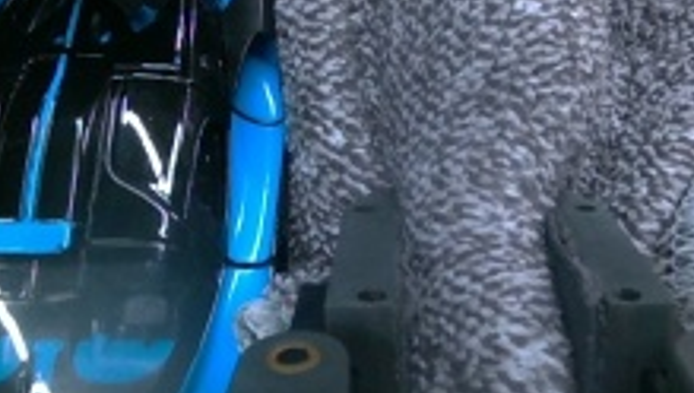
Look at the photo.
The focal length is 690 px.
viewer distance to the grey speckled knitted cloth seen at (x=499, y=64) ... 8.3 cm
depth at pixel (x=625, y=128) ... 9.3 cm
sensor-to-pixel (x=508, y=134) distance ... 8.0 cm
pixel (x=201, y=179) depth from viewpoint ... 10.3 cm
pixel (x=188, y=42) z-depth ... 11.0 cm
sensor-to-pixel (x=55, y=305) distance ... 9.6 cm
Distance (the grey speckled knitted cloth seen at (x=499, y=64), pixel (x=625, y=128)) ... 2.3 cm
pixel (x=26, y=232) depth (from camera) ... 9.3 cm
